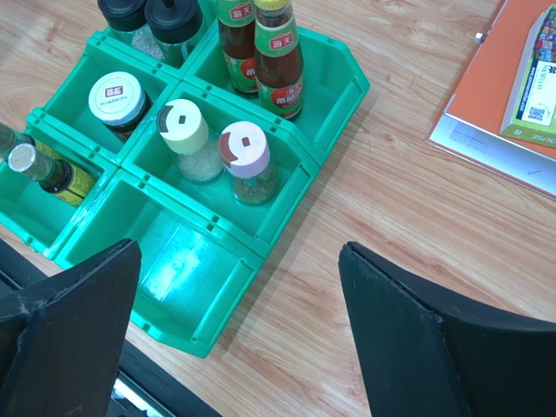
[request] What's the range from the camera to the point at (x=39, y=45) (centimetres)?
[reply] 53.7
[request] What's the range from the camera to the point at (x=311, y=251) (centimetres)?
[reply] 43.4
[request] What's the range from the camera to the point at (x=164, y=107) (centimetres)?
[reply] 36.9
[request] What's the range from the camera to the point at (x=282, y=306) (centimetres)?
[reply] 41.9
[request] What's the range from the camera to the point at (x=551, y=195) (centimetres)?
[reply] 43.7
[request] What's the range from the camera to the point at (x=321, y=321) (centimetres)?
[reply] 41.3
